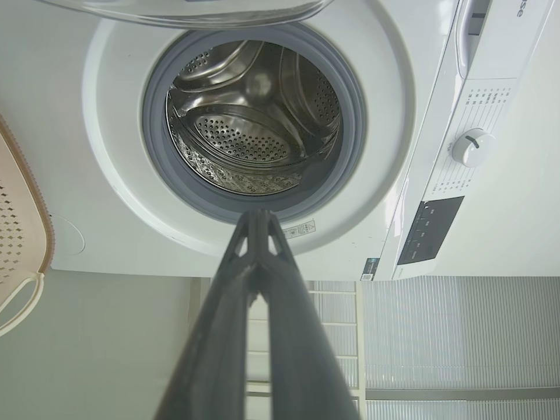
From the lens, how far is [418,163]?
0.46m

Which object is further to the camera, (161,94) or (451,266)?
(451,266)

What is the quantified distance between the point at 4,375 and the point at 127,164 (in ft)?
1.62

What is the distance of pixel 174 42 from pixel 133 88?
9.2cm

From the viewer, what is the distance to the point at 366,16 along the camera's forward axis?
35.0cm

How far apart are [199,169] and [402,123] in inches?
13.83

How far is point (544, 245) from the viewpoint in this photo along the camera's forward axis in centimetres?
61.6

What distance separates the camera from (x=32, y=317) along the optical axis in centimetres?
58.2

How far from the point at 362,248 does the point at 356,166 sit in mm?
171

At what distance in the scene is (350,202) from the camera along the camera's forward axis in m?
0.51

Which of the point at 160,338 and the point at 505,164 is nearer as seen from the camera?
the point at 505,164

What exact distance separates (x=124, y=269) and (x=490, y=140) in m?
0.70

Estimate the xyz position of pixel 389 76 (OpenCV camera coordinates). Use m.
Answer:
(0.147, -0.180, 0.390)

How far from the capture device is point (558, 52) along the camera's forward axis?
38.3 centimetres

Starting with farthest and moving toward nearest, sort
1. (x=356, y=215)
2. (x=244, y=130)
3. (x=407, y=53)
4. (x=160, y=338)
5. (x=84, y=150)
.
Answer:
(x=160, y=338)
(x=244, y=130)
(x=356, y=215)
(x=84, y=150)
(x=407, y=53)

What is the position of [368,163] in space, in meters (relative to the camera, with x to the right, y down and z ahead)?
(0.140, -0.075, 0.466)

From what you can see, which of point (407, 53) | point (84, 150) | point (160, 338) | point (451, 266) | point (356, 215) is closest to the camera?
point (407, 53)

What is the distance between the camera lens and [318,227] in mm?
545

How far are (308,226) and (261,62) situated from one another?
45.3 cm

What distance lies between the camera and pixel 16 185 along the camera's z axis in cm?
40.4

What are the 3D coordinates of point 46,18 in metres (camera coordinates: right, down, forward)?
(-0.293, -0.242, 0.326)

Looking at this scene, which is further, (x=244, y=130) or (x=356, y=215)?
(x=244, y=130)

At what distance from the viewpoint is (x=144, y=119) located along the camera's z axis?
1.378 ft
